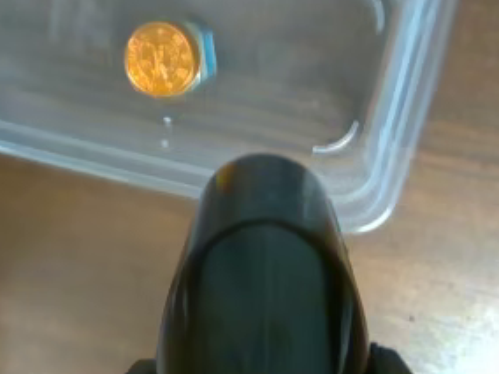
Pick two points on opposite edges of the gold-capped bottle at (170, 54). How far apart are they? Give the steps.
Physical span ≈ 3.8 cm
Opposite edges: (170, 21), (170, 95)
Span in the image = 95 − 21 = 74 px
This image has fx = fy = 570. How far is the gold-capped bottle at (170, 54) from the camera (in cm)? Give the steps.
Depth = focal length × physical span / span in the image = 570 × 3.8 / 74 = 29.3 cm
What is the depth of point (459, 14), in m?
0.324
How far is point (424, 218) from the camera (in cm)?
35.3
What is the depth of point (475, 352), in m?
0.367
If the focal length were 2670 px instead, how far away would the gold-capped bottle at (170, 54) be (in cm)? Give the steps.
Depth = focal length × physical span / span in the image = 2670 × 3.8 / 74 = 137.1 cm
